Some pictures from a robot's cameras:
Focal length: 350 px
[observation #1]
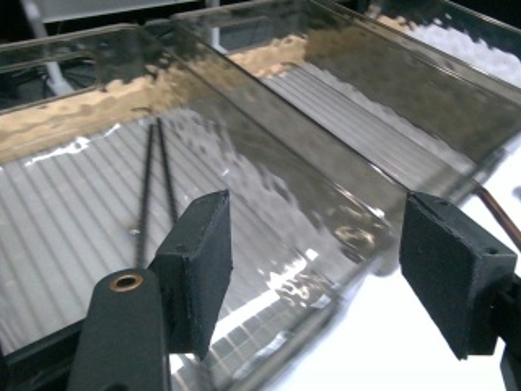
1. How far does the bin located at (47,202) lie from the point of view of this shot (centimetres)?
about 25.0 centimeters
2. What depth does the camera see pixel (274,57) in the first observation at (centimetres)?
about 39.5 centimeters
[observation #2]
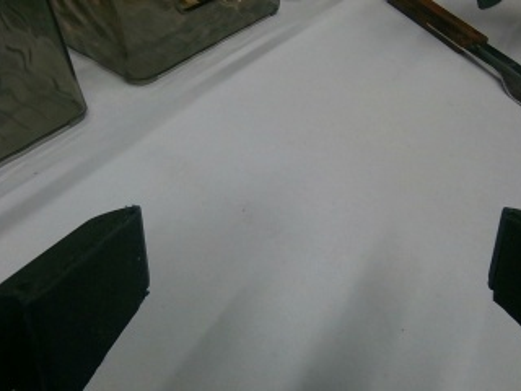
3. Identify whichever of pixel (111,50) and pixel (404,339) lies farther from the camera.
pixel (111,50)
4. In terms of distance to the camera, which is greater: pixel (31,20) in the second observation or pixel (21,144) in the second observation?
pixel (21,144) in the second observation
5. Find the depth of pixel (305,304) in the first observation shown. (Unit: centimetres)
about 21.1 centimeters
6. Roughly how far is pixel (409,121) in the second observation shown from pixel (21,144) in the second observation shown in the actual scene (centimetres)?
about 20.5 centimeters
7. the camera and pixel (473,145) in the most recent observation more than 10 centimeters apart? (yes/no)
yes
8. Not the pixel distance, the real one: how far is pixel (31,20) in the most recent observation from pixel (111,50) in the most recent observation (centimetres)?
about 5.7 centimeters
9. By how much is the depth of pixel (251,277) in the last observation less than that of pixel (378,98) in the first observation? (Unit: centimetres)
21.3 centimeters
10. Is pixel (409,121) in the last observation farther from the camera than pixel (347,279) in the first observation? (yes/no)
yes
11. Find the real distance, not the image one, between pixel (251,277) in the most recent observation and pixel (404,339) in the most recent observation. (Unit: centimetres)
about 6.2 centimeters
